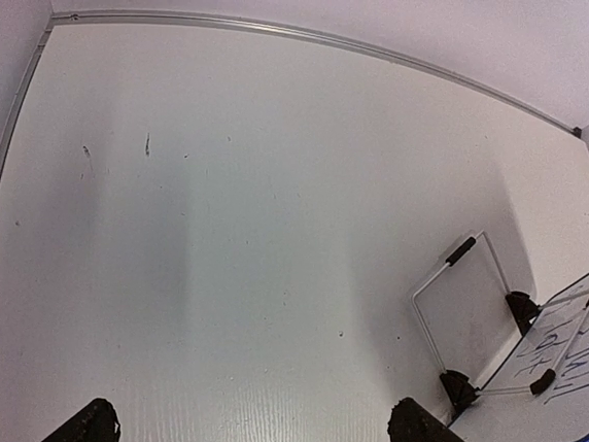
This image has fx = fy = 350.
distance from fingertips to the whiteboard near (486, 428) (meters) = 0.264
